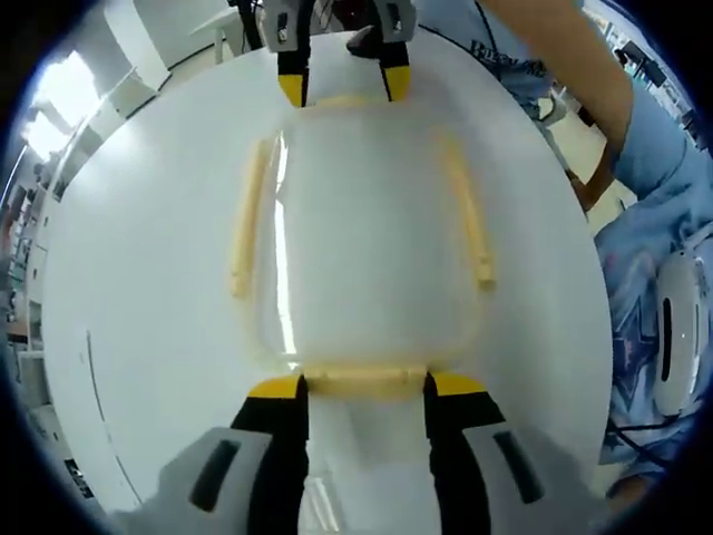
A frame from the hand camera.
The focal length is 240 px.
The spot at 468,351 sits 12.1 cm from the camera.
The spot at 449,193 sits 14.8 cm from the camera.
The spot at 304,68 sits 12.5 cm from the camera.
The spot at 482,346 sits 12.1 cm from the camera.
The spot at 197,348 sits 12.3 cm from the camera.
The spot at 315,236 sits 14.1 cm from the camera.
